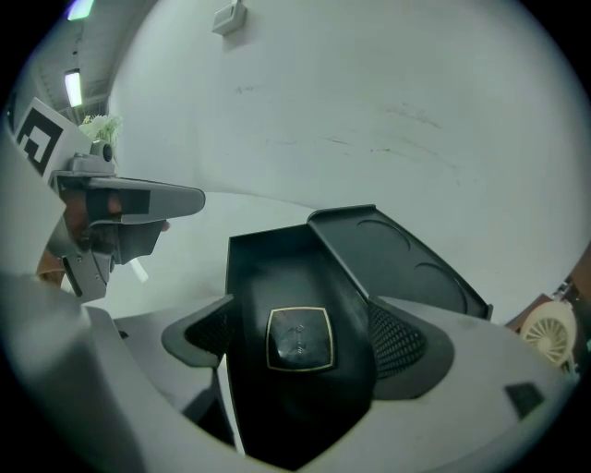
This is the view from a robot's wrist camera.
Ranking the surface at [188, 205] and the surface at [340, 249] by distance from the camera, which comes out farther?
surface at [340, 249]
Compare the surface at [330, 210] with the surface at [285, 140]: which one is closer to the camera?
surface at [330, 210]
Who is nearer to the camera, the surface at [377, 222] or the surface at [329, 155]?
surface at [377, 222]
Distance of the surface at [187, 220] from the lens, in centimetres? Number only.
30.8
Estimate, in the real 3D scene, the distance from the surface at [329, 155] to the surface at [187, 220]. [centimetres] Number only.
38.5
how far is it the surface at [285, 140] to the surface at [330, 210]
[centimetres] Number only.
23.5
